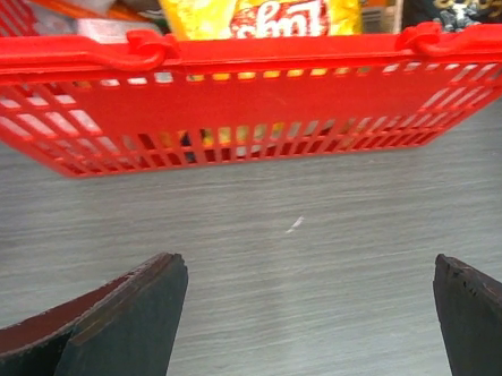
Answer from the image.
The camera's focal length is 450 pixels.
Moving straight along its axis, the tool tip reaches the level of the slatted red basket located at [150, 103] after 0.160 meters.
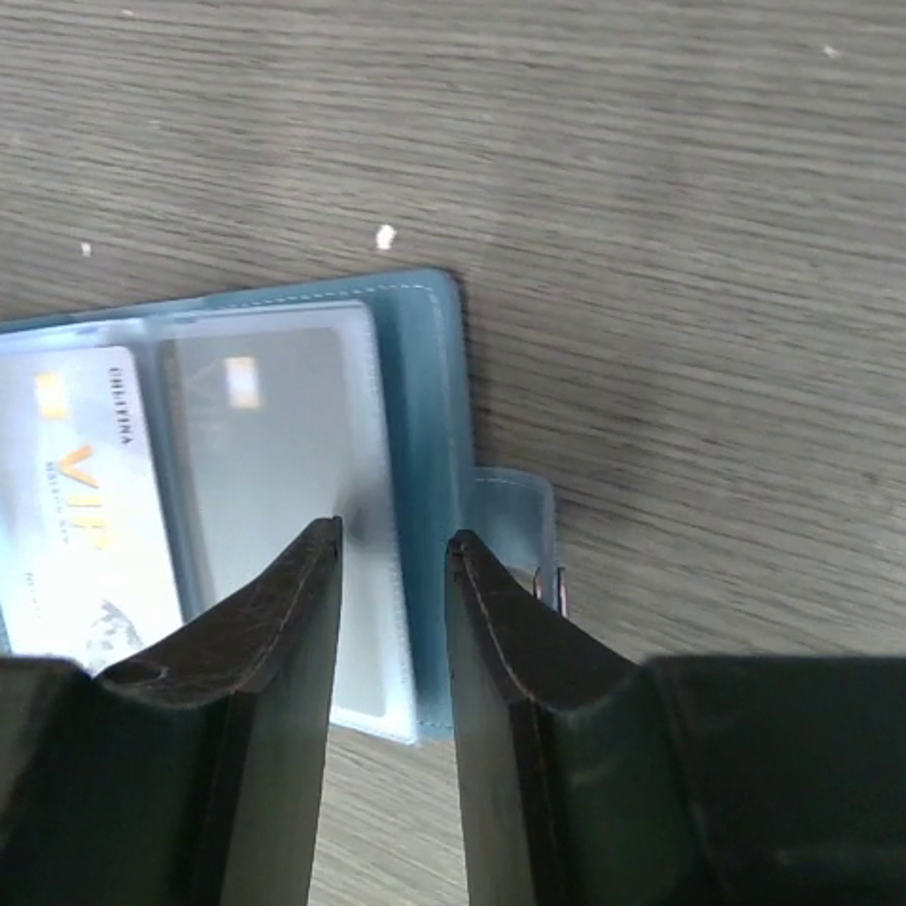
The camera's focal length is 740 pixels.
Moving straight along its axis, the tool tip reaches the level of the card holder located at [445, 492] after 0.009 meters.
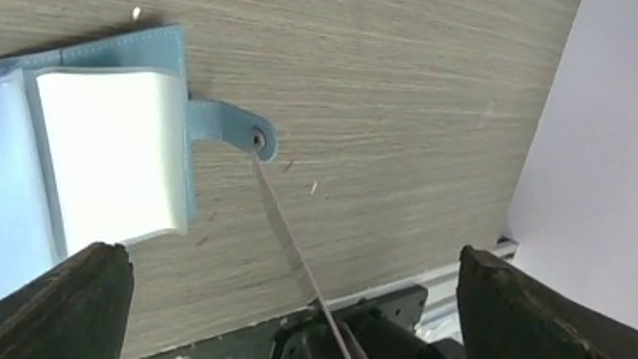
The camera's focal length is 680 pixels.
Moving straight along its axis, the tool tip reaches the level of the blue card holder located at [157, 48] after 0.152 meters.
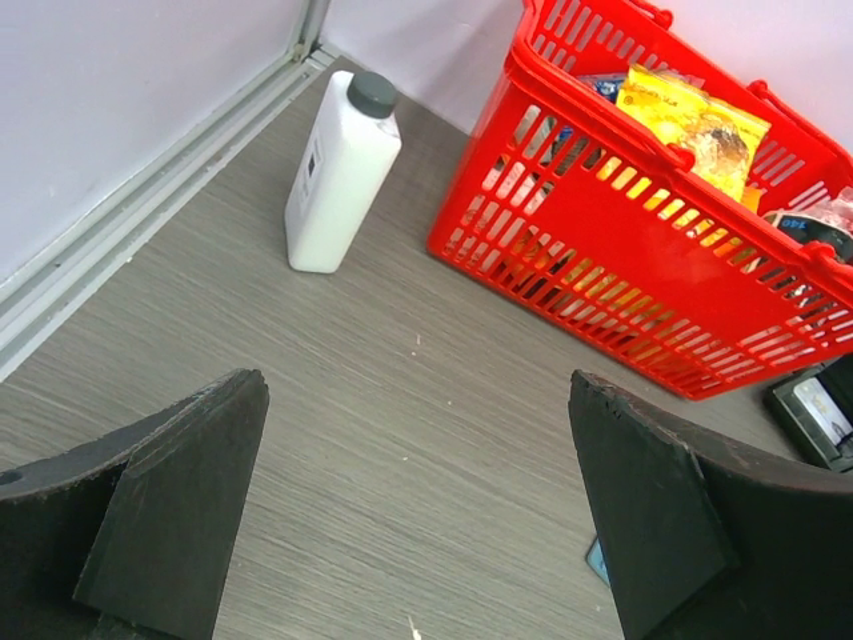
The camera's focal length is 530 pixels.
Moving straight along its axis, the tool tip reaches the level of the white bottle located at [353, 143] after 0.247 meters.
